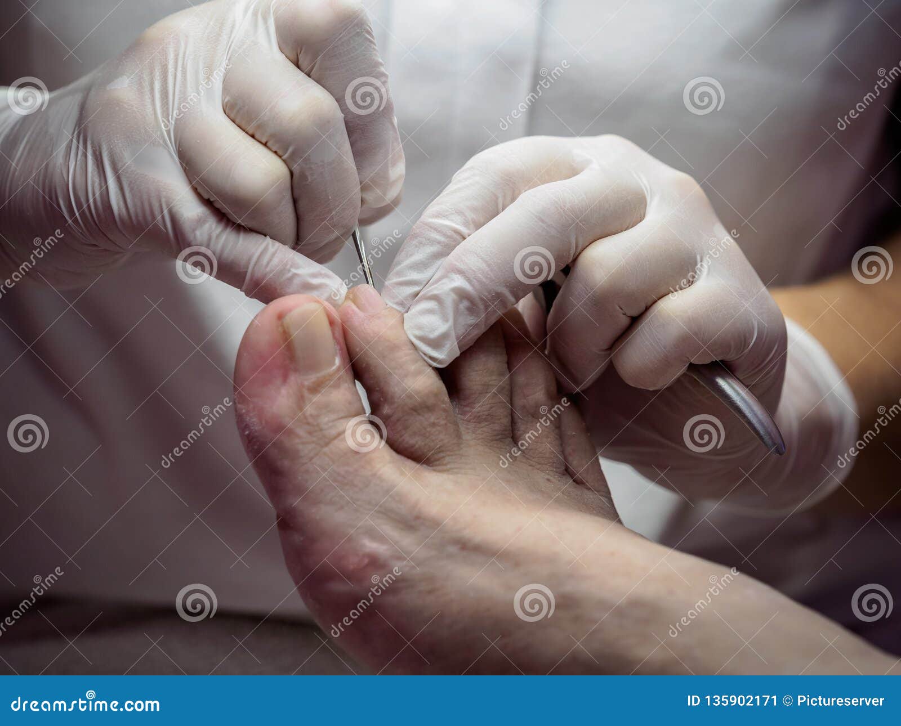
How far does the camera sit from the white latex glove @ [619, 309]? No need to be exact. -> 29 cm.
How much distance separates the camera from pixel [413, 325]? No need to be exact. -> Close to 28 cm.
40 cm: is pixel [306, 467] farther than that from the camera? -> No.
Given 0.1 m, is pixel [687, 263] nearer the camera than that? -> No.
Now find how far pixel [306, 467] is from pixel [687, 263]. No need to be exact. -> The distance is about 14 cm.
